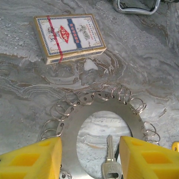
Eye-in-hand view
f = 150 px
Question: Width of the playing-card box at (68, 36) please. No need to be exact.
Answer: 6 centimeters

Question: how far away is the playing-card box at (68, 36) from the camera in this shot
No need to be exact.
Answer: 19 centimeters

